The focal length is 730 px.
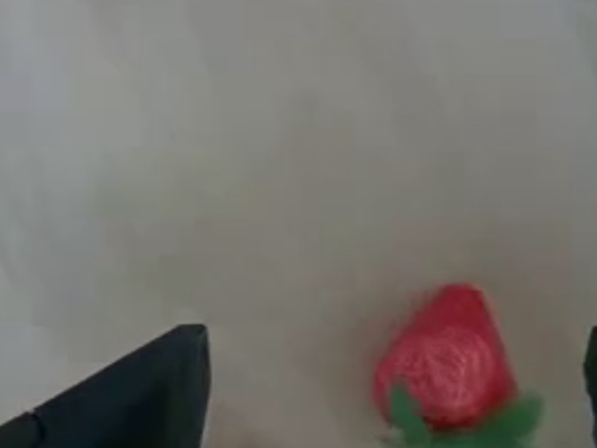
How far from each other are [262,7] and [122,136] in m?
0.041

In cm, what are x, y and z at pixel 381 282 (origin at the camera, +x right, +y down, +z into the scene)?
(1.9, 1.3, 16.6)

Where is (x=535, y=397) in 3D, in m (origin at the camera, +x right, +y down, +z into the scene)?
(0.057, 0.042, 0.172)

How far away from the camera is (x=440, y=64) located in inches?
6.42

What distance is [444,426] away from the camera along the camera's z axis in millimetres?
157

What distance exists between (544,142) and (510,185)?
13 millimetres

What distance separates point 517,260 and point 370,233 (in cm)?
3.6

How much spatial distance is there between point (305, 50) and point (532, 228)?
2.62 inches

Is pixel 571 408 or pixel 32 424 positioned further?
pixel 571 408

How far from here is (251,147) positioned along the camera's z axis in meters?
0.161

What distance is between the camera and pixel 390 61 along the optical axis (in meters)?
0.162

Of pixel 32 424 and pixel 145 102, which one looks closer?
pixel 32 424

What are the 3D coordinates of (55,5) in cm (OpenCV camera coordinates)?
(-5.1, -4.6, 15.5)

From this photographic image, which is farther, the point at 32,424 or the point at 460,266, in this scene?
the point at 460,266

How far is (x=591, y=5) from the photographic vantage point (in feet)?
0.542

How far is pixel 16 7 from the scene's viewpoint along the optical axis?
0.154 metres

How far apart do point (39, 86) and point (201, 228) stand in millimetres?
45

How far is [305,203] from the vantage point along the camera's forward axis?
6.43 inches

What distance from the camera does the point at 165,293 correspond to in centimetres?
16.2

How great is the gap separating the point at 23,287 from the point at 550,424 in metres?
0.126

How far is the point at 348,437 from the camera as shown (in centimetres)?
16.9
